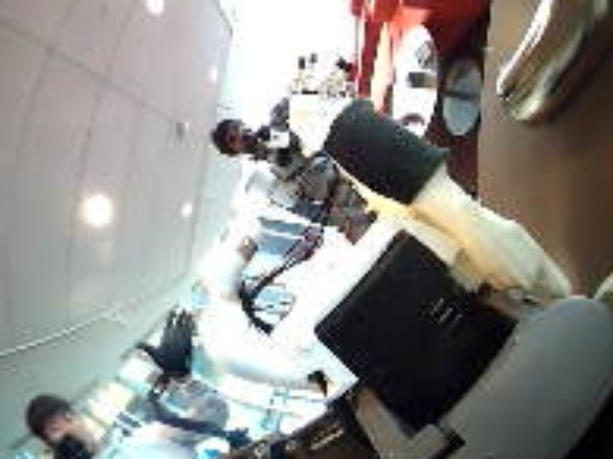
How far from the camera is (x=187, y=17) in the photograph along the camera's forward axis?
1.913 metres

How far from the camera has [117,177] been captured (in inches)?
69.50

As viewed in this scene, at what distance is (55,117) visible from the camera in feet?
3.022

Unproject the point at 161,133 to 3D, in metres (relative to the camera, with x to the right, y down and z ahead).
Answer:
(-1.636, -1.063, 2.223)

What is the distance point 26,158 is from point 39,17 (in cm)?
103.1

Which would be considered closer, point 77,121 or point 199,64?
point 77,121

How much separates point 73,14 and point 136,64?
33.11 inches

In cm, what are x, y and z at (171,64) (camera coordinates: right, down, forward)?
(-149.3, -188.9, 198.9)

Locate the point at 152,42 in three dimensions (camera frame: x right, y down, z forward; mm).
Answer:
(-1498, -1894, 1572)

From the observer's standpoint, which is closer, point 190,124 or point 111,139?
point 111,139

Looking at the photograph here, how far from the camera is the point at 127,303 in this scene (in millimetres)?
2350

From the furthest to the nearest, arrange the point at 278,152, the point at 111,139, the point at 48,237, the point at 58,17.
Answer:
the point at 111,139
the point at 48,237
the point at 58,17
the point at 278,152

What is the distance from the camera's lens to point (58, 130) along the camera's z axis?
985 mm

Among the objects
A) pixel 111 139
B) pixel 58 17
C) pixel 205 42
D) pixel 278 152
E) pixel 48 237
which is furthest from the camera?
pixel 205 42

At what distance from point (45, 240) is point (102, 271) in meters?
0.790

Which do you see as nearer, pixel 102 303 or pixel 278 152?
pixel 278 152

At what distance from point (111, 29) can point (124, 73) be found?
441 mm

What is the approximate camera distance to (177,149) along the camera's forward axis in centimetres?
262.8

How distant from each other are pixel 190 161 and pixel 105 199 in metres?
1.539

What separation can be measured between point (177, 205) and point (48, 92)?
2.273 meters

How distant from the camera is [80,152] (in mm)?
1252

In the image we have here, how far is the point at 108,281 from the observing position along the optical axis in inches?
77.45

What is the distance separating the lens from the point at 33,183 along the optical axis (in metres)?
0.912
